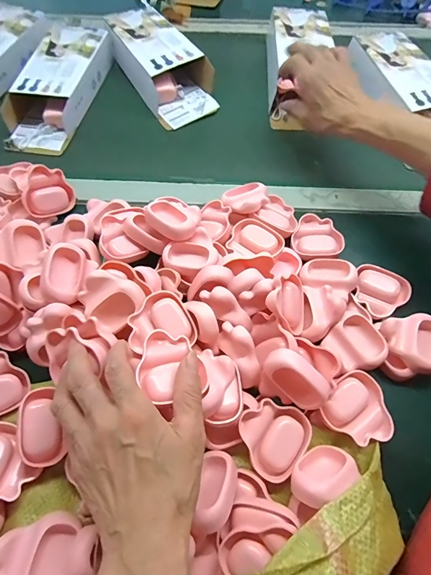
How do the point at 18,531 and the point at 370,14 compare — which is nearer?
the point at 18,531

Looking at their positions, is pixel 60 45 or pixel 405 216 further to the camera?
pixel 60 45

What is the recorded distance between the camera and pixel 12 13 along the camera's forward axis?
1.942 ft

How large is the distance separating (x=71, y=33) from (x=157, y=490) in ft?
2.237

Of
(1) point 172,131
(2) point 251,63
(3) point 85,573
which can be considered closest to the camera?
(3) point 85,573

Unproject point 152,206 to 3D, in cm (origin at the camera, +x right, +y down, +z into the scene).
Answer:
(-7.3, -9.4, 38.8)

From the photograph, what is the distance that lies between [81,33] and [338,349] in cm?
63.9

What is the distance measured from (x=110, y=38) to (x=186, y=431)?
2.110ft

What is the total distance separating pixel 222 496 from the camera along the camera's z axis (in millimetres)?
265

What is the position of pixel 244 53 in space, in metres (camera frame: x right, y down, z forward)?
(0.055, -0.453, 0.648)

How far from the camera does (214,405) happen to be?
283mm

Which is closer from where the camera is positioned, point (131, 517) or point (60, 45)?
point (131, 517)

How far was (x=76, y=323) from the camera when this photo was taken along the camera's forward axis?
308 millimetres

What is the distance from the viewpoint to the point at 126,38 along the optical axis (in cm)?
54.7

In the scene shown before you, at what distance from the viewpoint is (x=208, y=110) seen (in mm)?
538

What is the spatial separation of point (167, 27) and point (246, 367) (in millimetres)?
581

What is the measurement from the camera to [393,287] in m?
0.389

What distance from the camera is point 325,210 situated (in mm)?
452

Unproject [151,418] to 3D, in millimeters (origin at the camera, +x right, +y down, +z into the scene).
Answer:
(-45, 91, 233)

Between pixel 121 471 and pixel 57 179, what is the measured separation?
0.358 m

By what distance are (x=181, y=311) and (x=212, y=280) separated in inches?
1.78

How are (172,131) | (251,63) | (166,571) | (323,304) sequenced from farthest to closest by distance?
(251,63)
(172,131)
(323,304)
(166,571)

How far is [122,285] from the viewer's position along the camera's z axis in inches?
12.68
